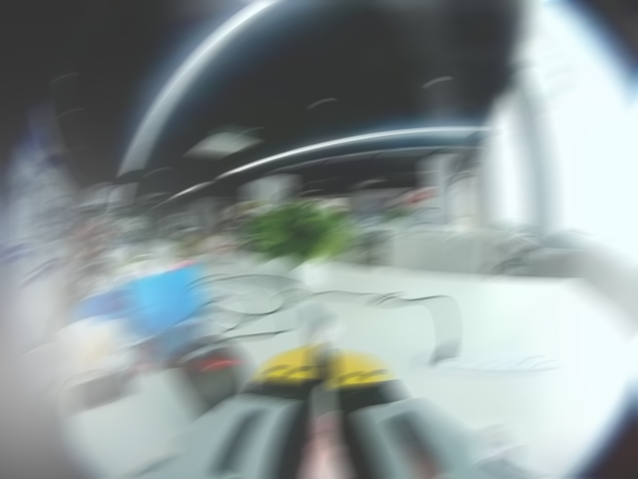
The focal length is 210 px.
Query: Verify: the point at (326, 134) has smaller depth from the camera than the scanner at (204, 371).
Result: No
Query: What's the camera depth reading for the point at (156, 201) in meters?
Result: 4.34 m
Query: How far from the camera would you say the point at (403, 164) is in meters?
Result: 5.00 m
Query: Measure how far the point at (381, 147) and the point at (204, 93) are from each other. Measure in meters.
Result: 3.83 m
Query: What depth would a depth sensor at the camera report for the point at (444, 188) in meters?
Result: 4.46 m
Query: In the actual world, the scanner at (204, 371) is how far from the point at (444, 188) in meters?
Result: 5.38 m
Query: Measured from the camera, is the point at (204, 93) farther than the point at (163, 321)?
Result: Yes
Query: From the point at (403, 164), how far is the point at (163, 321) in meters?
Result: 5.66 m
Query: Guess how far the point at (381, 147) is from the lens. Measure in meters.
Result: 4.42 m
